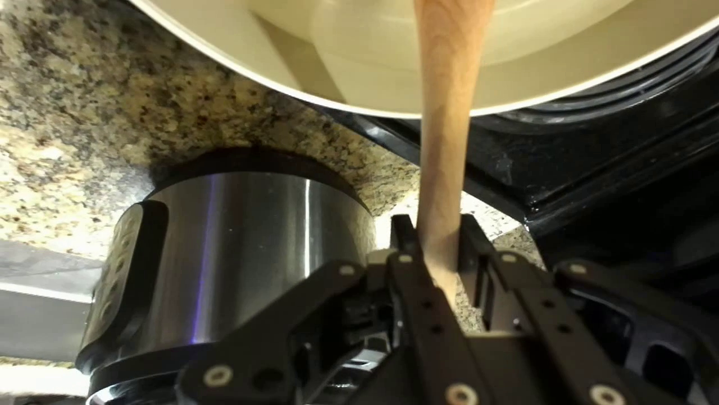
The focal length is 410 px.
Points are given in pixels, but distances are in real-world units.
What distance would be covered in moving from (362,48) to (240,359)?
15.6cm

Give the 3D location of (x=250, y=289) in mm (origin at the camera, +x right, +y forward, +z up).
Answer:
(-76, 279, -58)

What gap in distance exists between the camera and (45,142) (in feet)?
1.11

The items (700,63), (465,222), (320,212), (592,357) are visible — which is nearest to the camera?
(592,357)

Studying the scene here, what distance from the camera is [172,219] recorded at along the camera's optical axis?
31.2 centimetres

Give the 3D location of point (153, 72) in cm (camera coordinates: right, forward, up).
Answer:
(-14.9, 29.5, 9.4)

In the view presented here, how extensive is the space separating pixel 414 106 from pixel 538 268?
0.10 meters

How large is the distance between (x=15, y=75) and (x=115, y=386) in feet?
0.73

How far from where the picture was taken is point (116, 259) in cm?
30.4

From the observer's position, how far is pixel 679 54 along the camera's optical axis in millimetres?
244

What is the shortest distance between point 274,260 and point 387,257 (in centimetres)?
18.3

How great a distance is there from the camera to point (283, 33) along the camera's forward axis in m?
0.18

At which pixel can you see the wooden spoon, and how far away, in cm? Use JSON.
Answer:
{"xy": [444, 112], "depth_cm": 14.5}

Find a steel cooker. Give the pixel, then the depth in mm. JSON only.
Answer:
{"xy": [263, 225], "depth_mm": 308}

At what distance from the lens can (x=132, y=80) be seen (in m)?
0.30

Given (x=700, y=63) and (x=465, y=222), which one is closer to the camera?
(x=465, y=222)

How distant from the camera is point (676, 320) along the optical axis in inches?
3.83

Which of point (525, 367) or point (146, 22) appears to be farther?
point (146, 22)

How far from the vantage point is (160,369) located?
24.8 centimetres
